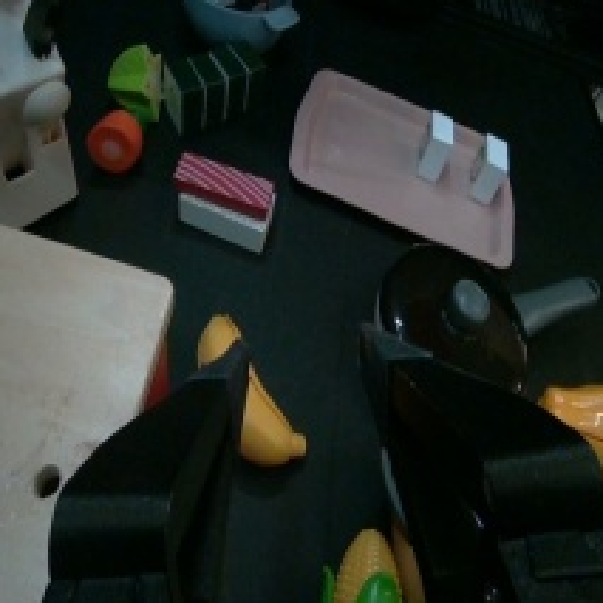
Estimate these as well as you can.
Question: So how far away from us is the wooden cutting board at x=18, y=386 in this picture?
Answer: around 19.3 centimeters

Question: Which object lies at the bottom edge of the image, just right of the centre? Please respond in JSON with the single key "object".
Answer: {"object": "toy corn cob"}

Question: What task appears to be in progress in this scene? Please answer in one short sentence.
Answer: The gripper appears to be positioned to manipulate toy kitchen items on a dark surface, although the exact task is not clear.

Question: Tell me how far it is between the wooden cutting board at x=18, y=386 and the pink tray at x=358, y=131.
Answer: around 38.3 centimeters

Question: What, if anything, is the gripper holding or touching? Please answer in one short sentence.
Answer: The gripper's jaws are open and do not appear to be holding anything.

